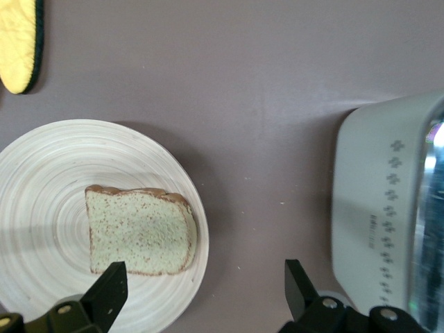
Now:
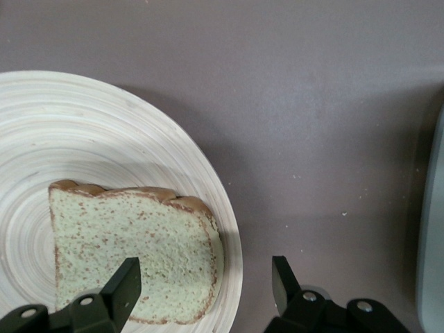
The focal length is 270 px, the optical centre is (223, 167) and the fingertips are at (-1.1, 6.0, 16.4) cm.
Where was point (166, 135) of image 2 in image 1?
[157, 155]
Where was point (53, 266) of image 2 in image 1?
[88, 241]
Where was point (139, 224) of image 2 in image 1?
[143, 211]
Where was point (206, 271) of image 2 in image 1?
[184, 239]
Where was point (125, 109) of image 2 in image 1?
[132, 140]
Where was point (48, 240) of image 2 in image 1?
[84, 224]
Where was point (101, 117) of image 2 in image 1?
[117, 145]
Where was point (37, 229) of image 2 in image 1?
[76, 217]
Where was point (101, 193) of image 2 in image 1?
[118, 193]
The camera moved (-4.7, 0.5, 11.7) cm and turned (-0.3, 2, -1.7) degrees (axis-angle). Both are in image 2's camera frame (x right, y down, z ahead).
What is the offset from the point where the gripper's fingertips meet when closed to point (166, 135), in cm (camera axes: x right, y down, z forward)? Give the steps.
Same point in image 1: (157, 155)
Lens distortion: small, but the parallax is too slight for a reliable depth
Estimated depth ≈ 20.2 cm
Right of the camera = (x - centre x) · depth / focal length = (166 - 223) · 20.2 / 270 = -4.3 cm
Down from the camera = (y - centre y) · depth / focal length = (135 - 167) · 20.2 / 270 = -2.4 cm
From the fingertips = (right, down, depth) - fingertips = (-4.3, -2.4, 20.2) - (-1.1, 6.0, 16.4) = (-3.2, -8.4, 3.8) cm
Would closing now pinch that exact spot? no
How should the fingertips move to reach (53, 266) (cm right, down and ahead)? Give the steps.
Same point in image 1: (88, 241)
Lens distortion: small
With the camera's turn undone = (88, 241) rotated by (0.3, -2, 1.7) degrees = (74, 237)
Disparity in y = 237 - 266 = -29 px
Pixels from centre = 237 - 167 = 70 px
Depth = (focal length · move down - pixels from centre · move ahead) / disparity = (270 · 0.5 - 70 · 11.7) / (-29) = (135 - 819) / (-29) = -684 / (-29) = 23.6 cm
Right of the camera ≈ -15.1 cm
Down from the camera ≈ 8.7 cm
From the fingertips = (right, down, depth) - fingertips = (-15.1, 8.7, 23.6) - (-1.1, 6.0, 16.4) = (-14.0, 2.7, 7.2) cm
Would closing now pinch that exact spot? no
